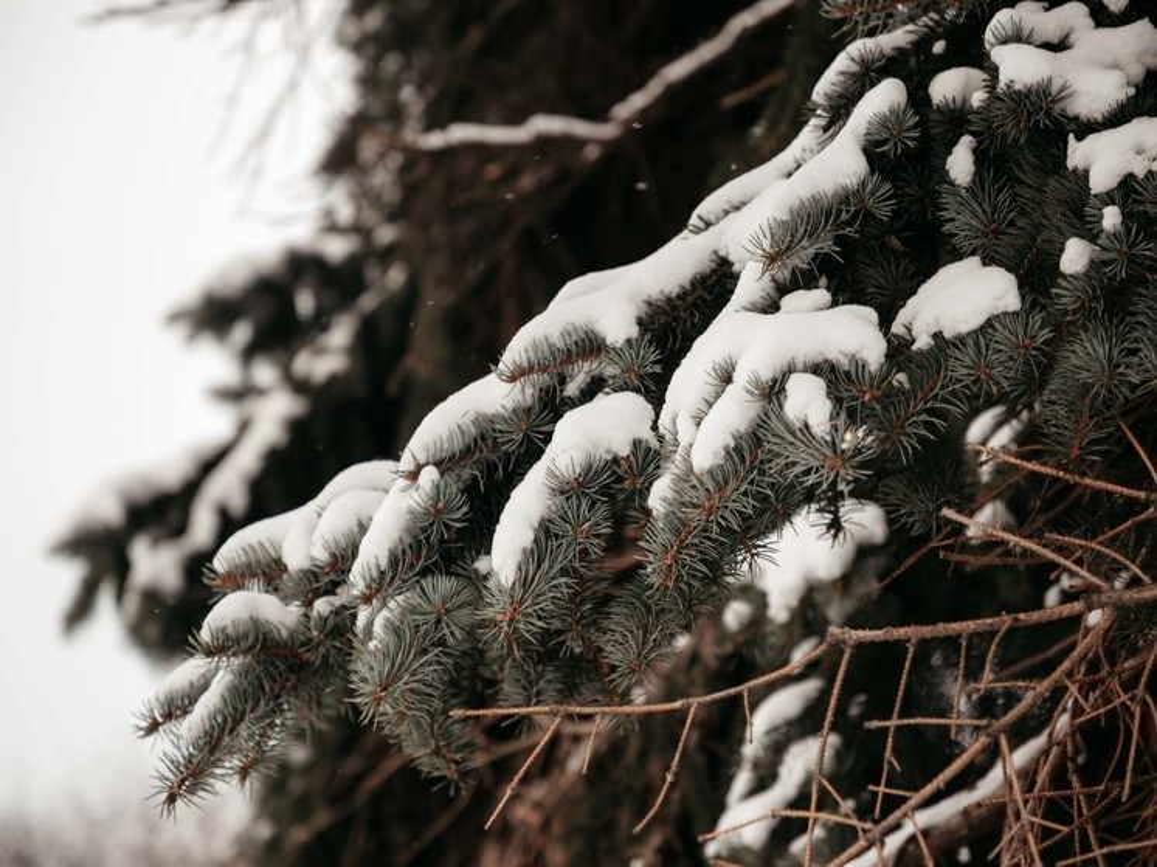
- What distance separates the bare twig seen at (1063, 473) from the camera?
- 72.2 centimetres.
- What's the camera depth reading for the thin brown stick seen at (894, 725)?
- 73.3 centimetres.
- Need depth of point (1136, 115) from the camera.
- 79.2 centimetres.
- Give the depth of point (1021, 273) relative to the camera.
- 80.8 centimetres.
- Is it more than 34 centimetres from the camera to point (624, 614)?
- Yes.
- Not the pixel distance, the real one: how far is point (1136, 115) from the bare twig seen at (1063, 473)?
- 27.8 centimetres.
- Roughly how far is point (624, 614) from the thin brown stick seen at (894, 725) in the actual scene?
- 20.6 centimetres.
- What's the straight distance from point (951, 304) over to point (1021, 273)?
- 7.1 centimetres.
